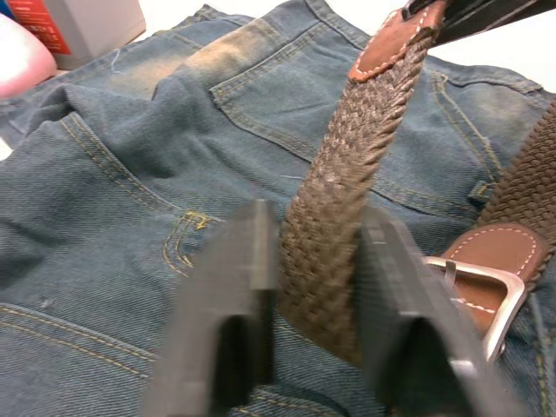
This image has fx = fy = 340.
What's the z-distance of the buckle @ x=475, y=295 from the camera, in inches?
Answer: I'd estimate 4.7 in.
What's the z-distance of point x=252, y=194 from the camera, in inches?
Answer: I'd estimate 8.1 in.
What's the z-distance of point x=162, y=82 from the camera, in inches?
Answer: I'd estimate 9.8 in.
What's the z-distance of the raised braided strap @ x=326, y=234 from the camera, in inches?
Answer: I'd estimate 2.9 in.
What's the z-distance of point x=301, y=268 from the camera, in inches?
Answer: I'd estimate 3.0 in.
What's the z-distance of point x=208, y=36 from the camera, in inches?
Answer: I'd estimate 14.7 in.
